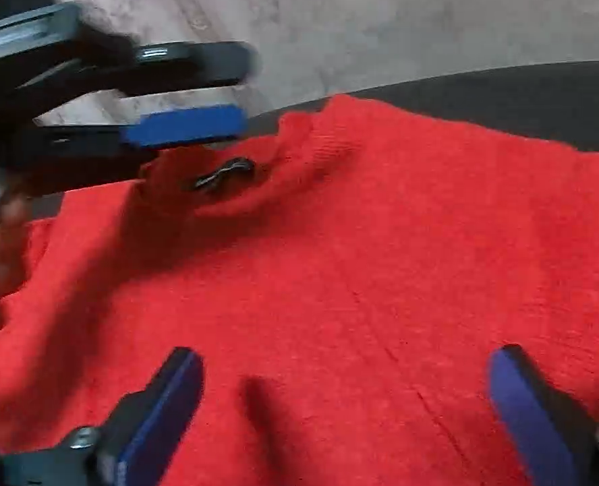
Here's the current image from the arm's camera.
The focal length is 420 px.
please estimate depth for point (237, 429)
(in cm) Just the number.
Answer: 13.0
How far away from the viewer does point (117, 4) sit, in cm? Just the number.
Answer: 26.3
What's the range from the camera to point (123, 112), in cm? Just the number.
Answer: 36.2
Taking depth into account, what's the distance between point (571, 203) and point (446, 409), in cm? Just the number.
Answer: 8.5
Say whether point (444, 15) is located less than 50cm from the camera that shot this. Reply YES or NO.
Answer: YES
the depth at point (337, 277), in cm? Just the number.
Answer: 15.4
